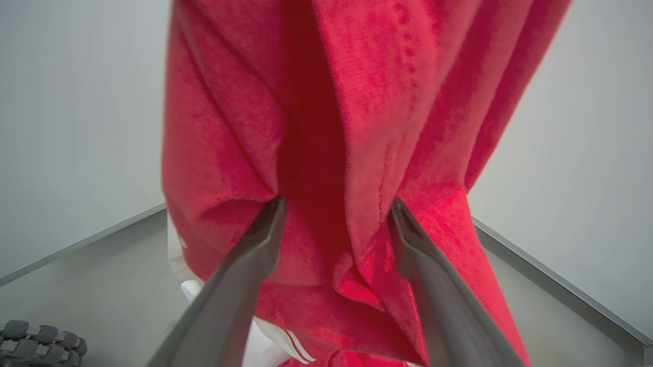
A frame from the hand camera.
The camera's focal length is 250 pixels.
the spot at (582, 281) depth estimate (centimeters):
49.7
the spot at (93, 303) or the spot at (127, 66) farther away:
spot at (93, 303)
lens-to-spot at (109, 315) distance (centimeters):
45.4
